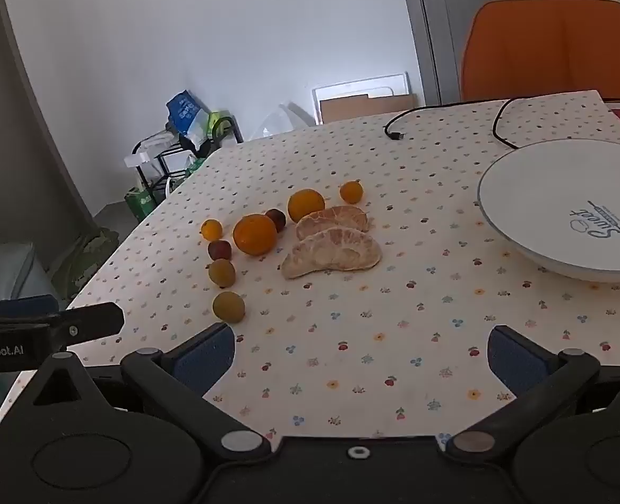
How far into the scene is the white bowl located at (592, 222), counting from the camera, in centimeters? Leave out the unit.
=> 27.8
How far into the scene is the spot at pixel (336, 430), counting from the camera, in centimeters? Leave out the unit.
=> 22.3
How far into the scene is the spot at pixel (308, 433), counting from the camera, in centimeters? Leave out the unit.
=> 22.6
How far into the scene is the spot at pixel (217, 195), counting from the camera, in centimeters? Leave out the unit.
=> 56.0
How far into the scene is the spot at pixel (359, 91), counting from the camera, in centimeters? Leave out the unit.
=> 175.3
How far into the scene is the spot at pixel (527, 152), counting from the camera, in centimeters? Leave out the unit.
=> 33.9
